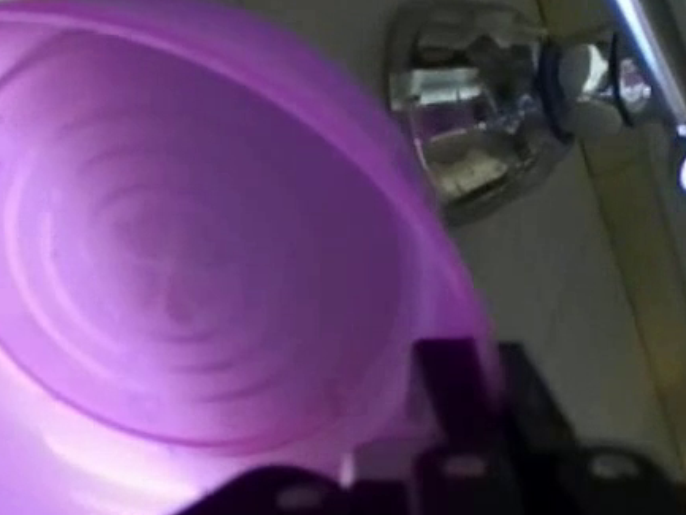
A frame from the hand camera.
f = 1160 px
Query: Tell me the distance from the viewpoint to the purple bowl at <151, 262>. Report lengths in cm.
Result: 19.3 cm
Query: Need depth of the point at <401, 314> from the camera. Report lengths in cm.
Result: 18.6 cm
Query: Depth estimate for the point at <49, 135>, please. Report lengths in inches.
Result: 7.2 in
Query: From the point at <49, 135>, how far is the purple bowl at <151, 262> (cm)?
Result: 2.7 cm
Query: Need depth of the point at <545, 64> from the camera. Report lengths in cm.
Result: 34.4 cm
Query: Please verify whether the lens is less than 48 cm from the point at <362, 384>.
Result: yes
